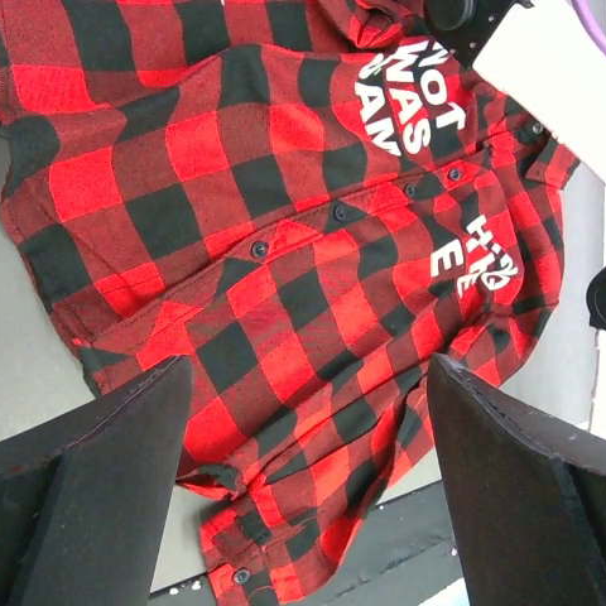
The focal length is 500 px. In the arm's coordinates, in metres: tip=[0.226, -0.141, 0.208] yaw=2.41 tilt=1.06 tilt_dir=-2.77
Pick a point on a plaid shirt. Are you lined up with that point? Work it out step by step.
Plaid shirt: at (275, 192)
Spot straight below the gripper: (119, 342)
Gap right in the picture ≈ 0.118 m
Gap up in the picture ≈ 0.107 m
Picture right, in the arm's axes = (cos(yaw), sin(yaw)) = (cos(2.41), sin(2.41)) = (-0.744, 0.668)
Picture up, in the arm's axes = (-sin(yaw), cos(yaw)) = (-0.668, -0.744)
Move = gap right × picture right + gap up × picture up = 0.118 × (-0.744, 0.668) + 0.107 × (-0.668, -0.744) = (-0.159, -0.001) m
Goal = tip + move = (0.226, -0.141) + (-0.159, -0.001) = (0.067, -0.142) m
Distance to move = √((-0.159)² + (-0.001)²) = 0.159 m
Lined up (within 0.02 m)? 0.159 ≥ 0.02, so no
